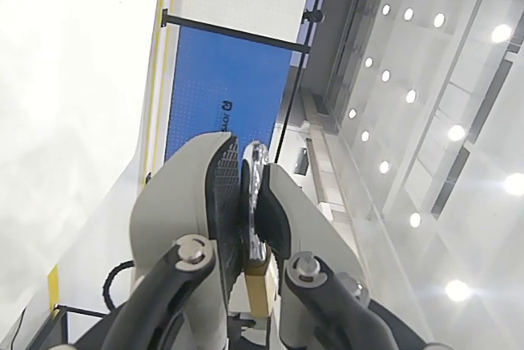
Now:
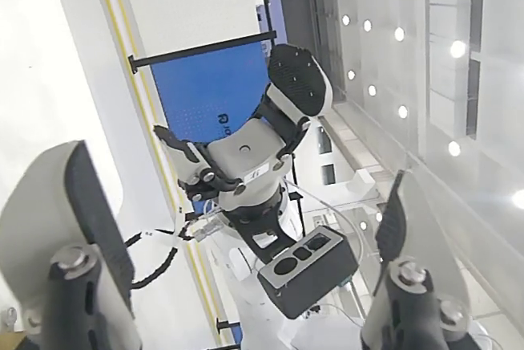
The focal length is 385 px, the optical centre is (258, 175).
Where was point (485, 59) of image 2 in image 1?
[475, 153]
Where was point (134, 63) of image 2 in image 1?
[165, 17]
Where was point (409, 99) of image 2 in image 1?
[394, 158]
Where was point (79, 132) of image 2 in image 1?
[124, 81]
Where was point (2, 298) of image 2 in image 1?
[11, 230]
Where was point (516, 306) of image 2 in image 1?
out of view
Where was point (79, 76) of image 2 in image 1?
[146, 28]
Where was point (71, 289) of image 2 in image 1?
on the gripper
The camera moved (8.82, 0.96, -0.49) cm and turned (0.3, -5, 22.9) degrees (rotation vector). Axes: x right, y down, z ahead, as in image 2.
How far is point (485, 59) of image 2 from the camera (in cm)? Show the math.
Match in image 1: (475, 153)
Lens distortion: small
With the camera's turn undone = (475, 153) rotated by (-0.3, 5, -22.9) degrees = (493, 60)
Shift in x = 493 − 485 = 8 px, too small to triangulate
Depth by eye ≈ 492.2 cm
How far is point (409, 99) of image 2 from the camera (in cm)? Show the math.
Match in image 1: (394, 158)
Lens distortion: small
With the camera's turn undone = (394, 158) rotated by (-0.3, 5, -22.9) degrees = (414, 99)
Shift in x = 414 − 409 = 5 px, too small to triangulate
Depth by eye ≈ 662.0 cm
